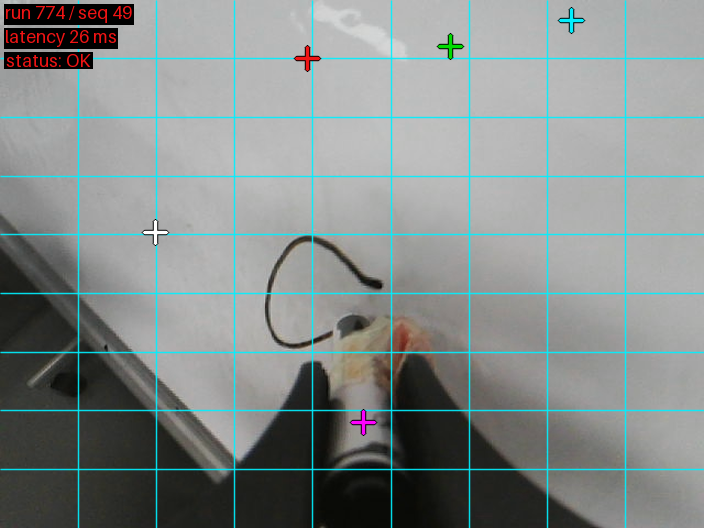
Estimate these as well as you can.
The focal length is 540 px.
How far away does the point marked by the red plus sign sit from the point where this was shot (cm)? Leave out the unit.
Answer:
19.7
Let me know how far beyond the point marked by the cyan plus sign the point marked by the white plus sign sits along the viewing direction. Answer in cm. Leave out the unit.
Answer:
11.1
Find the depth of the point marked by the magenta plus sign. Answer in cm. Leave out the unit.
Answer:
8.7
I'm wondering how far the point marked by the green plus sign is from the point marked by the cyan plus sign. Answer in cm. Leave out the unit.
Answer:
3.5
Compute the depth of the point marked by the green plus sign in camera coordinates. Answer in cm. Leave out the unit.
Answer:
16.9
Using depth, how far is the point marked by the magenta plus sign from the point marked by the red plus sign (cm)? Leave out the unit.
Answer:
14.9
